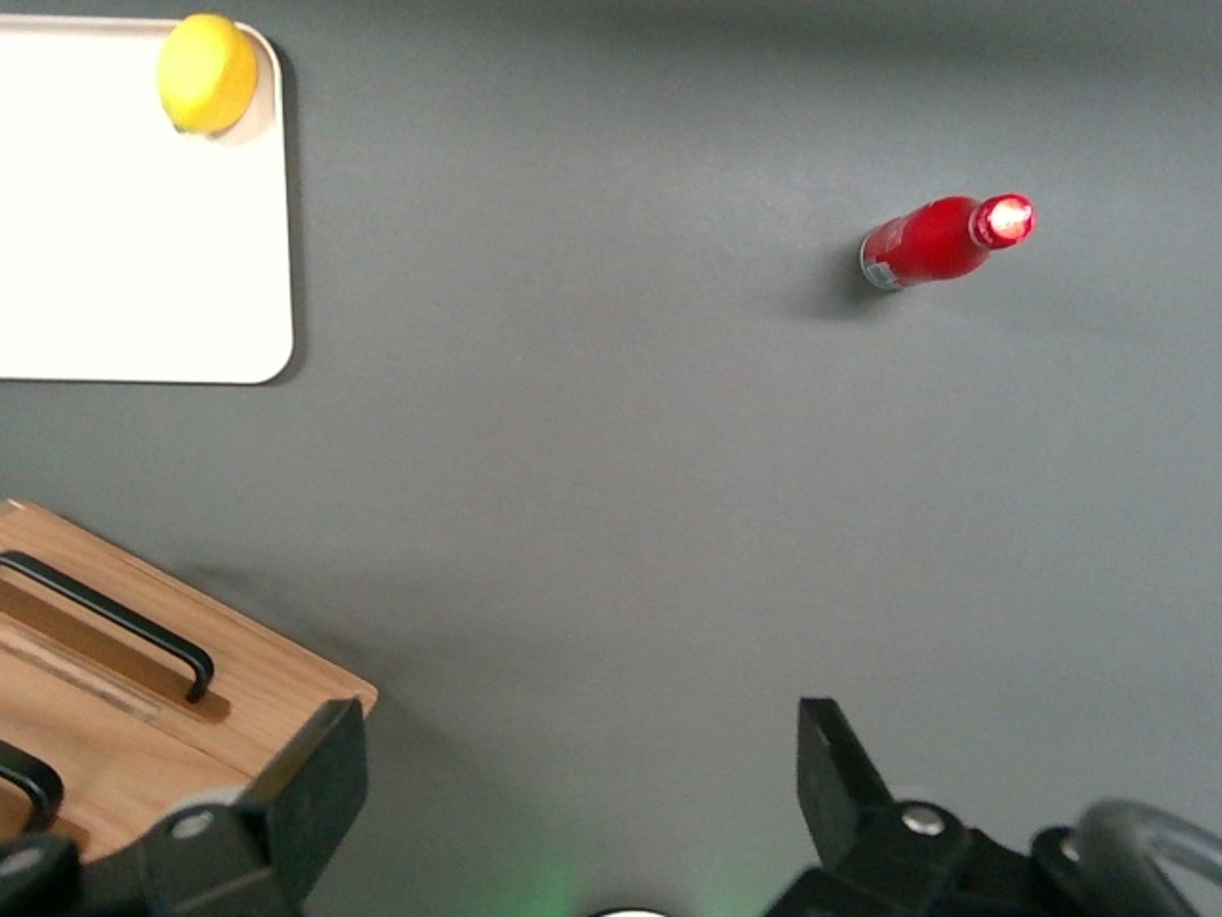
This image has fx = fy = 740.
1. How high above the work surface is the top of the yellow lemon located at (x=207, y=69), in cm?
It reaches 4.3 cm.
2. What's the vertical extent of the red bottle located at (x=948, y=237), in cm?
Its top is 15.5 cm up.
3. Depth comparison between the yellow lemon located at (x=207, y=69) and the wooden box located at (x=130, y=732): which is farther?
My answer is the yellow lemon.
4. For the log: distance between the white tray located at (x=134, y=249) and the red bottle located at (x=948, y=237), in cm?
It comes to 55.7 cm.
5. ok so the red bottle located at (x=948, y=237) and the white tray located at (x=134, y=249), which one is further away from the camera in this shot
The white tray is more distant.
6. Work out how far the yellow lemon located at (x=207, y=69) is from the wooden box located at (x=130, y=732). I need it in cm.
roughly 41.8 cm
